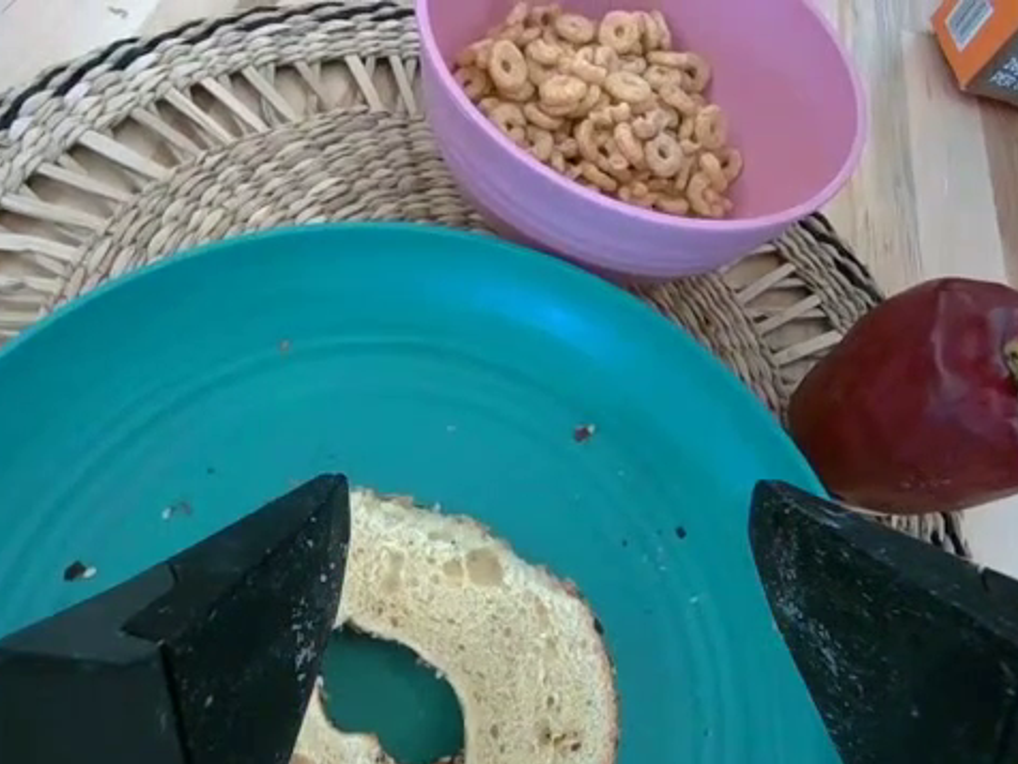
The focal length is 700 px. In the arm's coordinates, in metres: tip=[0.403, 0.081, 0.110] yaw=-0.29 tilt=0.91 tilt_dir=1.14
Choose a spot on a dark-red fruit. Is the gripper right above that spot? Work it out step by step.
Dark-red fruit: pixel (942, 396)
Going straight down, the gripper lands at: (480, 610)
Gap right in the image ≈ 0.115 m
Gap up in the image ≈ 0.050 m
Image right, in the arm's axes = (cos(yaw), sin(yaw)) = (cos(-0.29), sin(-0.29)) = (0.958, -0.286)
Image up, in the arm's axes = (-sin(yaw), cos(yaw)) = (0.286, 0.958)
Move = gap right * image right + gap up * image up = 0.115 * (0.958, -0.286) + 0.050 * (0.286, 0.958) = (0.124, 0.015) m
Target = tip + move = (0.403, 0.081) + (0.124, 0.015) = (0.527, 0.096) m
Length of the move = sqrt(0.124^2 + 0.015^2) = 0.125 m
Lined up (within 0.02 m)? 0.125 >= 0.02, so no
